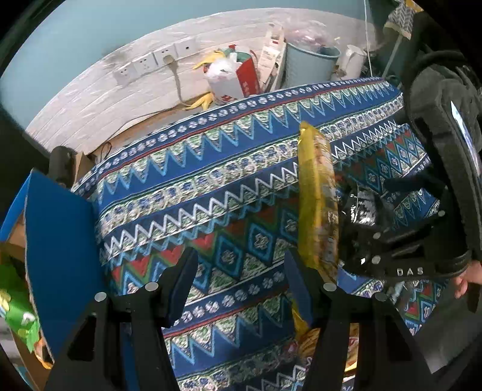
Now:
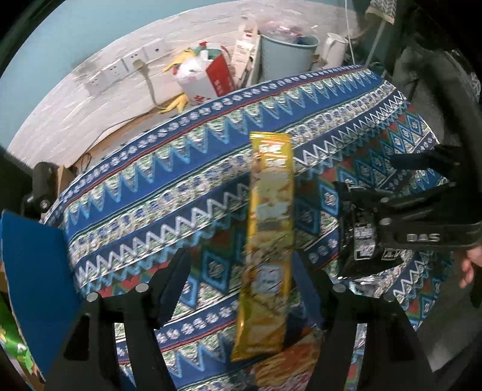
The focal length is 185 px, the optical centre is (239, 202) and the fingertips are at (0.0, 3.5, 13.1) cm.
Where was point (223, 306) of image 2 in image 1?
[237, 291]
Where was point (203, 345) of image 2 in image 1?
[217, 328]
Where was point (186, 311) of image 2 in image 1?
[199, 295]
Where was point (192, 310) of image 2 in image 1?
[204, 294]
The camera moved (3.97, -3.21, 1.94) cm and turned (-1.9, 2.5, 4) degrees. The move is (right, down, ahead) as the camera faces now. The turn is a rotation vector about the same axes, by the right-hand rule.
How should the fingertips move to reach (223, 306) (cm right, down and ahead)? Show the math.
Same point in image 1: (237, 291)
Lens distortion: too large to triangulate
Estimated depth: about 15.6 cm
Right of the camera: about -1.5 cm
Down from the camera: about 9.9 cm
From the fingertips = (right, down, depth) - fingertips = (-1.5, 9.9, 15.6) - (0.0, 3.5, 13.1) = (-1.5, 6.4, 2.5) cm
Is that point where the fingertips would close? no
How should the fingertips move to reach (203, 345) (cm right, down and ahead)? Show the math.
Same point in image 1: (217, 328)
Lens distortion: too large to triangulate
Estimated depth: about 13.7 cm
Right of the camera: about -3.5 cm
Down from the camera: about 13.9 cm
From the fingertips = (right, down, depth) - fingertips = (-3.5, 13.9, 13.7) - (0.0, 3.5, 13.1) = (-3.5, 10.4, 0.6) cm
Is that point where the fingertips would close? no
